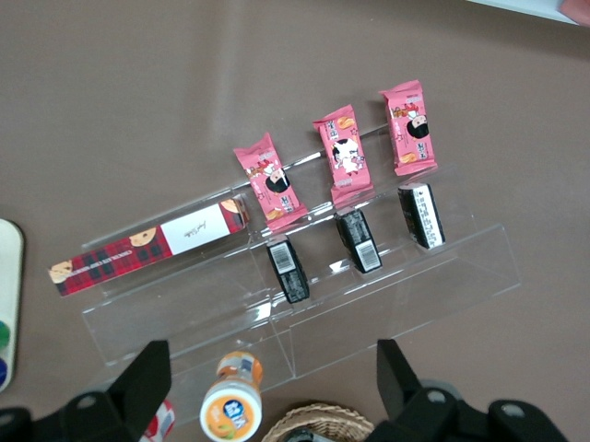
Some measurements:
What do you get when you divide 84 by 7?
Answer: 12
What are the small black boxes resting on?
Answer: The clear tiered shelf
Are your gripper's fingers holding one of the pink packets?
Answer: No, they aren't.
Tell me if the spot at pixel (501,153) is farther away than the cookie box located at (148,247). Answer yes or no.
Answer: Yes
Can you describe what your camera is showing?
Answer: A clear tiered shelf on a brownish surface holds pink snack packets, small black boxes and a long red plaid box with cookies pictured on it, with a white-capped orange container and a woven basket nearby.
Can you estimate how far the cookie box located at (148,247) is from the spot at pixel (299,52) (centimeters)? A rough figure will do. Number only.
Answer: 35
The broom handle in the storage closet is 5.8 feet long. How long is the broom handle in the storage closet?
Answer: The broom handle is 5.8 feet long.
